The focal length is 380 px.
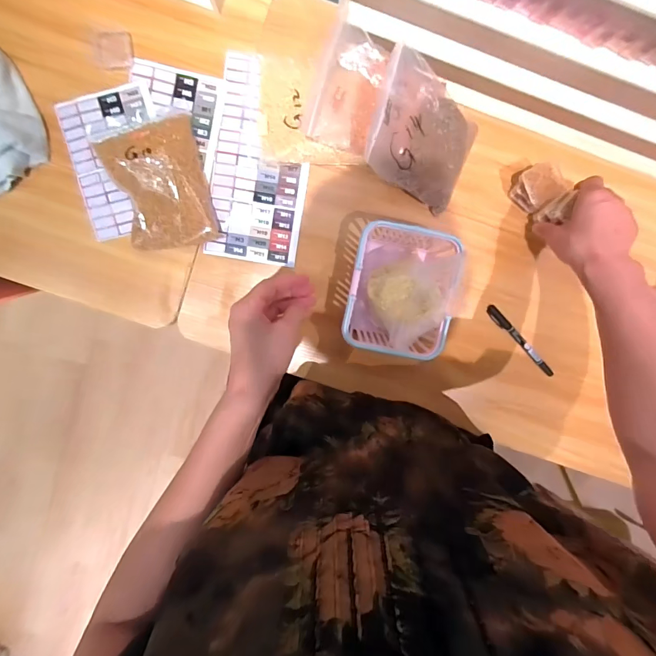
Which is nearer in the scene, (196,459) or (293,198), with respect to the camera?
(196,459)

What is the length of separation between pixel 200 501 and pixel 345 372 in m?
0.29

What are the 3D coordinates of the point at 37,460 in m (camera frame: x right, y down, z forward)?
(-1.086, 0.496, 1.424)

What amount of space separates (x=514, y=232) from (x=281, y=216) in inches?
13.04

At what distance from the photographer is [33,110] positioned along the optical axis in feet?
1.65

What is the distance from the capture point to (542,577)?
0.637ft

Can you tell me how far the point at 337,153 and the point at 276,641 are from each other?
1.635 ft

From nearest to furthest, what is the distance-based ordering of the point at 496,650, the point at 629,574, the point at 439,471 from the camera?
the point at 496,650 → the point at 629,574 → the point at 439,471

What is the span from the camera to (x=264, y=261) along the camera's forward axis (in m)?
0.54

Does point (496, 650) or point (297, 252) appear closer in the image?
point (496, 650)

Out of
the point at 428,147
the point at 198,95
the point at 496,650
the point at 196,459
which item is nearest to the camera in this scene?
the point at 496,650

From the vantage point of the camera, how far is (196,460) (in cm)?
33.4

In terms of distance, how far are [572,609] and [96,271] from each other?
2.009 ft

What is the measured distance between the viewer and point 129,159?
487mm

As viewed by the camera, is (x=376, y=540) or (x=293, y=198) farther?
(x=293, y=198)

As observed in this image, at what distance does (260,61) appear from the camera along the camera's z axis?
504 millimetres

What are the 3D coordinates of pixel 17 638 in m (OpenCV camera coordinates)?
(-1.176, 1.176, 1.442)

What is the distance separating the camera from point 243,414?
346 millimetres

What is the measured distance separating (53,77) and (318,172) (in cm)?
37.4

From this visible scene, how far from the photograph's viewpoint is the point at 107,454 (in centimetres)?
142.0

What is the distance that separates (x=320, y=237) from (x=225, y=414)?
295 mm

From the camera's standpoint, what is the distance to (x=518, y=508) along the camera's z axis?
0.25m

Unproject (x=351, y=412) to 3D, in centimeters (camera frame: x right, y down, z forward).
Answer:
(2.5, 9.1, 40.6)
